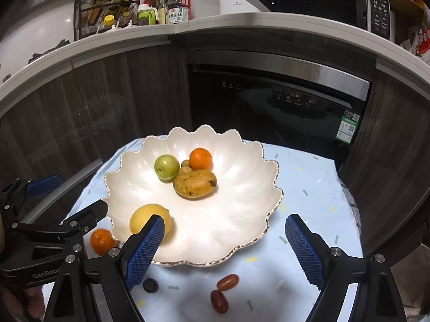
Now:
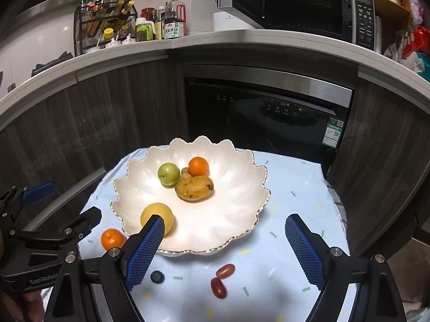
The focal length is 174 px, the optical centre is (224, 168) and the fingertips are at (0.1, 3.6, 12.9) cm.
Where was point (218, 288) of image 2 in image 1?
[218, 301]
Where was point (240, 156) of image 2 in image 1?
[248, 149]
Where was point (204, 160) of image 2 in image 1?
[207, 152]
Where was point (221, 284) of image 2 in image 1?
[222, 297]
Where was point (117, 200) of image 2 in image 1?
[106, 197]
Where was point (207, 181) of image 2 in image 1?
[210, 177]
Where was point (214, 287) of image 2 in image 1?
[214, 301]
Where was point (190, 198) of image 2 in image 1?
[189, 195]
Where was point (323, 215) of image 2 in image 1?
[338, 218]
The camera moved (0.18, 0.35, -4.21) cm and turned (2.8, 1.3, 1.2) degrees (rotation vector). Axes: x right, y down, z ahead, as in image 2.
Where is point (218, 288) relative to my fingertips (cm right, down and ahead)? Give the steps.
Same point in image 1: (218, 301)
Lens distortion: too large to triangulate
Depth ≈ 19.4 cm
Right of the camera ≈ -0.8 cm
Down from the camera ≈ 16.3 cm
Offset = (right, down, depth) - fingertips = (-0.8, 16.3, 19.4) - (0.1, 3.6, 12.9) = (-0.9, 12.7, 6.5) cm
Between the fingers? no
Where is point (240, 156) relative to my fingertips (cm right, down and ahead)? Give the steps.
Same point in image 1: (248, 149)
Lens distortion: small
With the camera's turn undone = (248, 149) rotated by (-2.8, -1.3, -1.2) degrees = (244, 157)
Shift in x = 244 - 240 = 4 px, too small to triangulate
Depth ≈ 36.6 cm
Right of the camera = (x - centre x) × depth / focal length = (240 - 224) × 36.6 / 174 = 3.4 cm
Down from the camera = (y - centre y) × depth / focal length = (156 - 168) × 36.6 / 174 = -2.5 cm
Offset = (right, down, depth) - fingertips = (3.4, -2.5, 36.6) - (0.1, 3.6, 12.9) = (3.3, -6.1, 23.7) cm
Between the fingers? no
